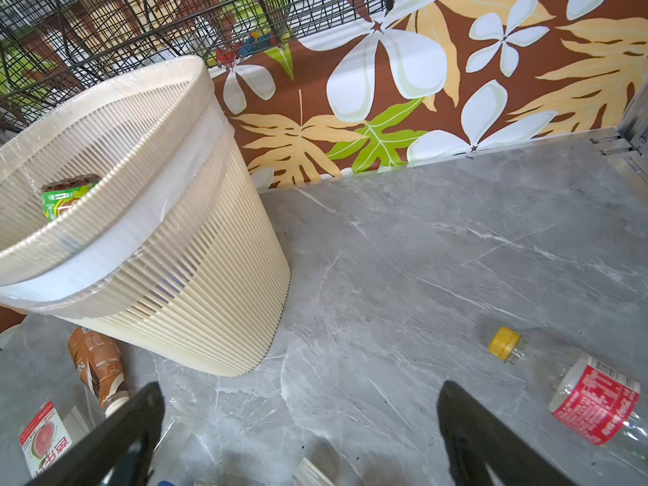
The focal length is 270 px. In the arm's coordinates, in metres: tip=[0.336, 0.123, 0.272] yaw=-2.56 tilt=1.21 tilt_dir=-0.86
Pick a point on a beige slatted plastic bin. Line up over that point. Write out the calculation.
Beige slatted plastic bin: at (158, 264)
Spot straight below the gripper: (378, 467)
Error right in the image: about -0.117 m
Error up in the image: about 0.096 m
Image right, in the arm's axes = (cos(yaw), sin(yaw)) = (cos(-2.56), sin(-2.56)) = (-0.836, -0.549)
Image up, in the arm's axes = (-sin(yaw), cos(yaw)) = (0.549, -0.836)
Move = error right * image right + error up * image up = -0.117 * (-0.836, -0.549) + 0.096 * (0.549, -0.836) = (0.151, -0.016) m
New position = tip + move = (0.336, 0.123) + (0.151, -0.016) = (0.487, 0.107) m
Length of the move = sqrt(0.151^2 + (-0.016)^2) = 0.152 m
Lined up already (within 0.02 m)? 0.152 >= 0.02, so no
